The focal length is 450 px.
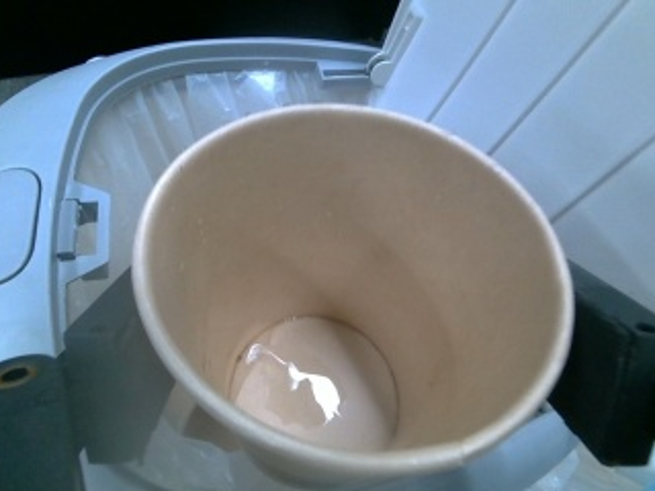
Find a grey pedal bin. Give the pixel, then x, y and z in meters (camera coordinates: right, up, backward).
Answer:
(5,266), at (-0.086, -0.006, -0.114)

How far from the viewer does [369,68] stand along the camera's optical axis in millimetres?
201

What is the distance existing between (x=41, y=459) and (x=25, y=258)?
88 millimetres

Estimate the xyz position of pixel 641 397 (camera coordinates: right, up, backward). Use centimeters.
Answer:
(4.7, -2.3, -6.9)

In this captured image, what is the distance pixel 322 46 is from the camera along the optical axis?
0.20 metres

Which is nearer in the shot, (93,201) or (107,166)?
(93,201)

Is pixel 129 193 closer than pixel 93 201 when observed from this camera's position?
No

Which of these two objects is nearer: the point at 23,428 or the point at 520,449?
the point at 23,428

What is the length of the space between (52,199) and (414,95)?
14.3cm

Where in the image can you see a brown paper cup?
(355, 307)

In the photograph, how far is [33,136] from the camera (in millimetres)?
141

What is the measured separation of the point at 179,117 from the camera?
7.81 inches

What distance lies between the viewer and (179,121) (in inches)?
7.84

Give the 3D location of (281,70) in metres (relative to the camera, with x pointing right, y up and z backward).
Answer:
(-0.021, 0.079, -0.201)

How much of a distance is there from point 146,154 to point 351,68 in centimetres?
10.0

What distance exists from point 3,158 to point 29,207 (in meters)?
0.02

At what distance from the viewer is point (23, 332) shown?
0.11 m

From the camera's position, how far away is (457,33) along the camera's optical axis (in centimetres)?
16.4

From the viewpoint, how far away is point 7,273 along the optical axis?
11.4cm
